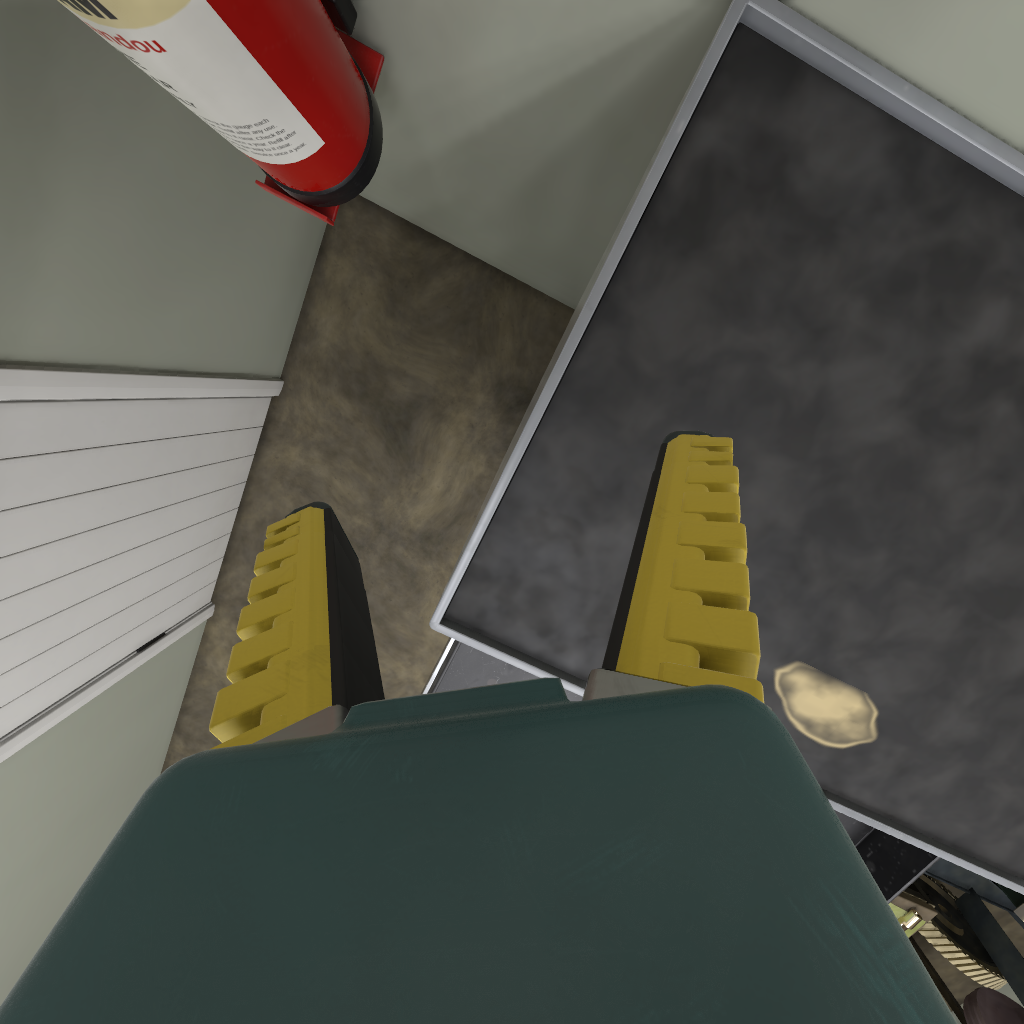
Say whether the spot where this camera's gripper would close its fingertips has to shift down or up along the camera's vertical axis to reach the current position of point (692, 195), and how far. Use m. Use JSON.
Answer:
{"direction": "up", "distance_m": 0.201}

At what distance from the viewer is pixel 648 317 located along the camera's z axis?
287mm

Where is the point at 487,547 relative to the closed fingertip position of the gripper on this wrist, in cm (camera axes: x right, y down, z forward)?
(-1.5, 3.2, 20.0)

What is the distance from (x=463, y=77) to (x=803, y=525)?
0.552 meters

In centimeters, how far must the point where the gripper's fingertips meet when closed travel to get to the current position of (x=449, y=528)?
123.5

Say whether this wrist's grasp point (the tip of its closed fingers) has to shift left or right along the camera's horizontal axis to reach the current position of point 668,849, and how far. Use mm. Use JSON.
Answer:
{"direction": "right", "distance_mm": 18}

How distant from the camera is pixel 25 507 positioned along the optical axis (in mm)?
720

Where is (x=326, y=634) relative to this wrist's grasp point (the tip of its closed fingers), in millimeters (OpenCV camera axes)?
(-33, 28, -55)

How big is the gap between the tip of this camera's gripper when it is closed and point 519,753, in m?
0.100

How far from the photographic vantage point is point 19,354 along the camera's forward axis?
2.003ft

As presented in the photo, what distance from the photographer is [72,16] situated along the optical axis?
19.91 inches

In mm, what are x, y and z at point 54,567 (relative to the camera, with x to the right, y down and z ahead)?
(-913, 111, 826)

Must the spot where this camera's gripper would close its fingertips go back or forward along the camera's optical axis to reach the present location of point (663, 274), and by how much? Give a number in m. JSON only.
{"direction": "forward", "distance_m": 0.139}

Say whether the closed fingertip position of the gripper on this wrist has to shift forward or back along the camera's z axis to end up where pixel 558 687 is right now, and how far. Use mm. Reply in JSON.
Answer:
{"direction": "back", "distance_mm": 85}

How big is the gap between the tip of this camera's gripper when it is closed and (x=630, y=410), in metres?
0.202

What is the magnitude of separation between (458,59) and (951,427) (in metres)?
0.546

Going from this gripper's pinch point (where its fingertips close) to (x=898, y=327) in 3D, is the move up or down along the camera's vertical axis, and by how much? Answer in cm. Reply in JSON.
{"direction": "up", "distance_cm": 12.3}

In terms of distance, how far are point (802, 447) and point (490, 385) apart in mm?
1016

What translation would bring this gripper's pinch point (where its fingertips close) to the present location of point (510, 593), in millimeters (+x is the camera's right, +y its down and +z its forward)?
(4, 72, 211)

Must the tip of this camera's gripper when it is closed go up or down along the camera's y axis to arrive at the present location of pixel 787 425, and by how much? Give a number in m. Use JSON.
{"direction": "up", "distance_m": 0.061}
